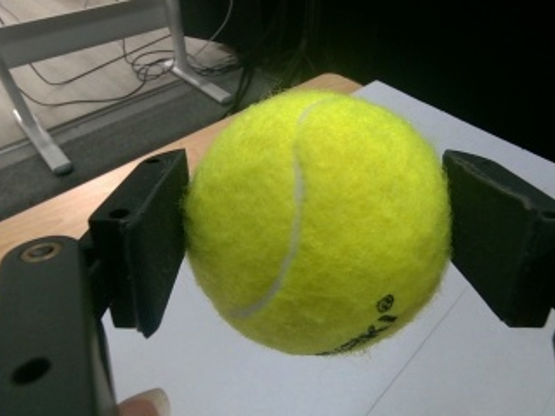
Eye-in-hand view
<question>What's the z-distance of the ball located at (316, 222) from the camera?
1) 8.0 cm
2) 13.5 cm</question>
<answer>1)</answer>
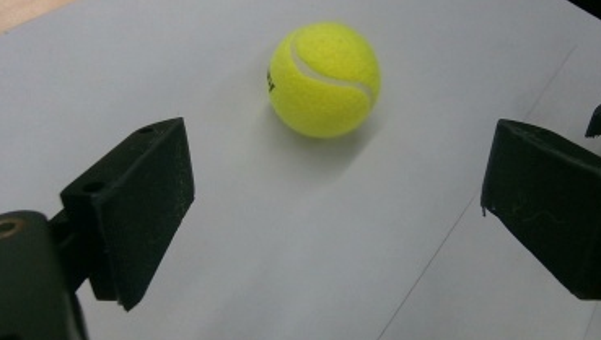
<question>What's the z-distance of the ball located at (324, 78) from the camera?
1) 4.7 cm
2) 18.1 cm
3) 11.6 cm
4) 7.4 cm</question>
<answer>2)</answer>
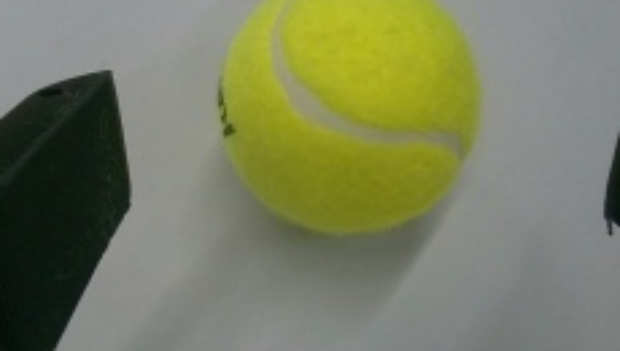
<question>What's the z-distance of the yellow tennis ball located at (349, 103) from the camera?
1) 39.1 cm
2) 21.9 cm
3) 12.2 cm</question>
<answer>3)</answer>
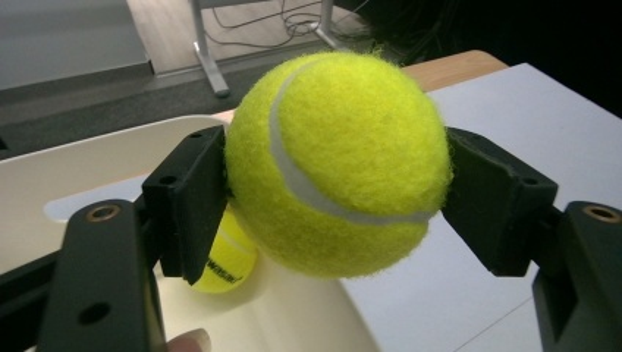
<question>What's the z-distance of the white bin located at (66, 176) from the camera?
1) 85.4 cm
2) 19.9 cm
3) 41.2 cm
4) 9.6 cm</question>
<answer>2)</answer>
